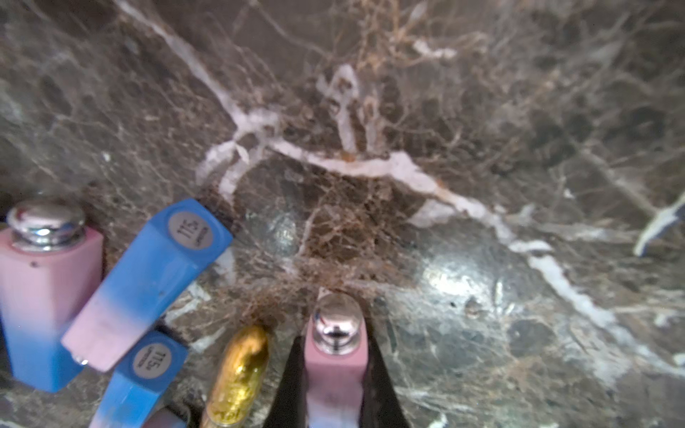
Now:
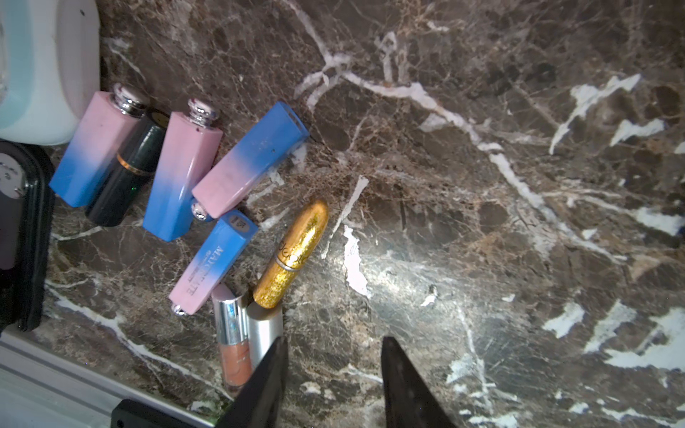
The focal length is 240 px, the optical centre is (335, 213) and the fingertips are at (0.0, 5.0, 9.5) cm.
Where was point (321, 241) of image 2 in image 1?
[273, 366]
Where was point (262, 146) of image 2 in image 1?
[140, 287]
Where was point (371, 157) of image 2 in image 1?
[335, 264]
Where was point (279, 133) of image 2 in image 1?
[160, 267]
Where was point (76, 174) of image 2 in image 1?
out of view
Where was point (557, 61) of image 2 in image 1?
[670, 103]
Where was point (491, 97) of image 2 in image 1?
[537, 171]
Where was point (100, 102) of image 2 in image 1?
out of view
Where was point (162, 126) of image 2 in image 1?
out of view
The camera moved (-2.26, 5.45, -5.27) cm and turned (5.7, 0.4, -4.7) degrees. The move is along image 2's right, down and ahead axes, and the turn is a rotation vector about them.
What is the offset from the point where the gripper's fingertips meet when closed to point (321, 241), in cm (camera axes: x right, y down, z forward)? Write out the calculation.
Match in image 1: (273, 366)
Lens distortion: small
Corrected for the turn = (273, 366) rotated by (-5.7, -0.4, 4.7) degrees = (252, 396)
Parallax in y = 396 - 241 = 155 px
Pixels from centre = 396 - 213 = 183 px
Depth = (focal length · move down - pixels from centre · move ahead) / parallax = (240 · 5.45 - 183 · (-5.27)) / 155 = (1308 - (-964.41)) / 155 = 2272.41 / 155 = 14.7 cm
Right of the camera = (x - centre x) · depth / focal length = (321 - 335) · 14.7 / 240 = -0.9 cm
Down from the camera = (y - centre y) · depth / focal length = (241 - 213) · 14.7 / 240 = 1.7 cm
From the fingertips = (right, down, depth) - fingertips = (-0.9, 1.7, 14.7) - (0.0, 5.0, 9.5) = (-0.9, -3.3, 5.2) cm
Between the fingers? no
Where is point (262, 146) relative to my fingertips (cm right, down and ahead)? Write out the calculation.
Match in image 1: (140, 287)
Lens distortion: small
Corrected for the turn = (140, 287) rotated by (-5.7, -0.4, 4.7) degrees = (124, 297)
Parallax in y = 297 - 146 = 151 px
Pixels from centre = 297 - 213 = 84 px
Depth = (focal length · move down - pixels from centre · move ahead) / parallax = (240 · 5.45 - 84 · (-5.27)) / 151 = (1308 - (-442.68)) / 151 = 1750.68 / 151 = 11.6 cm
Right of the camera ≈ -3.5 cm
Down from the camera ≈ -3.0 cm
From the fingertips = (right, down, depth) - fingertips = (-3.5, -3.0, 11.6) - (0.0, 5.0, 9.5) = (-3.5, -8.0, 2.1) cm
Between the fingers? no
